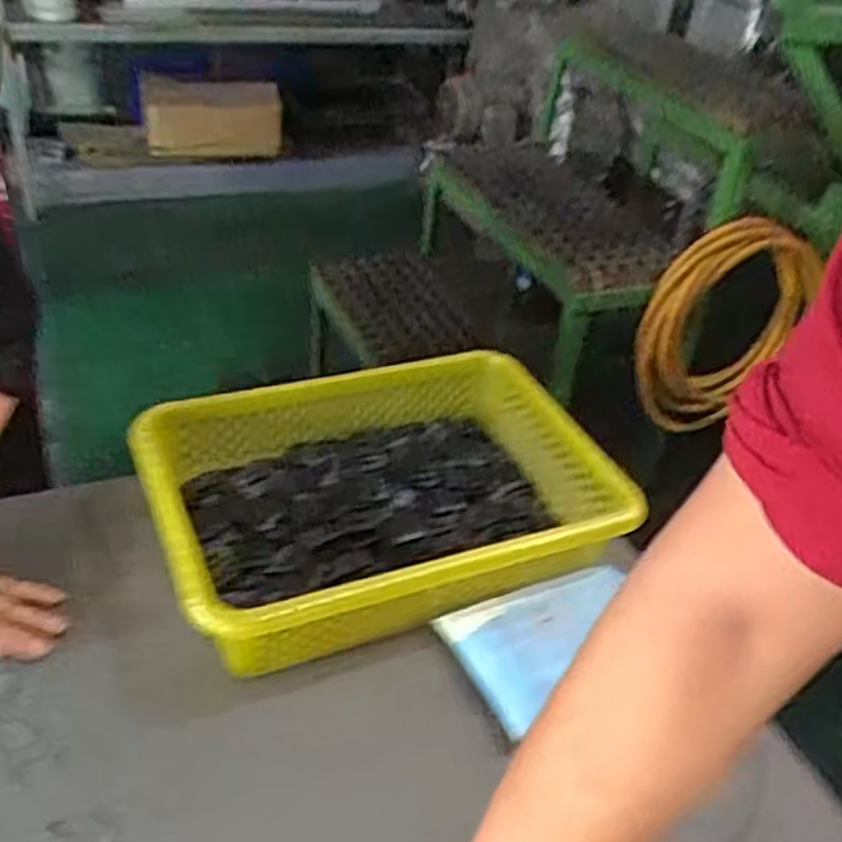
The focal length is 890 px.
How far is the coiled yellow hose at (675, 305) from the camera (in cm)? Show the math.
Endpoints: (796, 233), (649, 418)
True size ≈ 42.2 cm
Size in the image = √((796 − 649)² + (418 − 233)²) = 236 px
Distance from the camera = focal length × true size / size in the image = 890 × 42.2 / 236 = 159.1 cm
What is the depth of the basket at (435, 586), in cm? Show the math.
Endpoints: (177, 600), (612, 459)
True size ≈ 37.4 cm
Size in the image = √((612 − 177)² + (600 − 459)²) = 457 px
Distance from the camera = focal length × true size / size in the image = 890 × 37.4 / 457 = 72.8 cm
